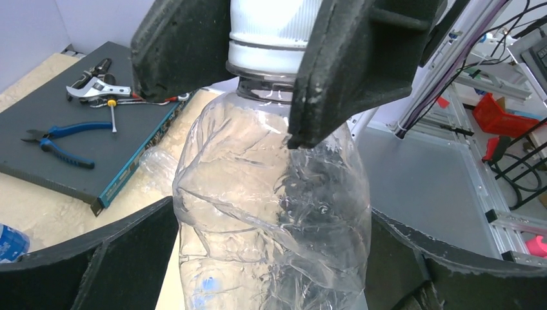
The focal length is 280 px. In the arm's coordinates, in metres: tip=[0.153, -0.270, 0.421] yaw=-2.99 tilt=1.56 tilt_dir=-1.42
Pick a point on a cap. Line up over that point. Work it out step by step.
Cap: at (272, 22)
Where the gripper would land: (263, 202)
Offset right in the image ≈ -0.012 m, ignoring height (the point only appears right of the landing spot because of the viewpoint)
Offset up in the image ≈ 0.000 m
Image right, in the arm's axes = (cos(yaw), sin(yaw)) = (cos(-2.99), sin(-2.99)) = (-0.989, -0.151)
Image up, in the arm's axes = (-sin(yaw), cos(yaw)) = (0.151, -0.989)
Move = offset right · image right + offset up · image up = -0.012 · (-0.989, -0.151) + 0.000 · (0.151, -0.989) = (0.012, 0.002) m
Target = tip + move = (0.153, -0.270) + (0.012, 0.002) = (0.165, -0.268) m
Distance to move = √(0.012² + 0.002²) = 0.012 m
Lined up before moving (within 0.02 m)? 0.012 < 0.02, so yes
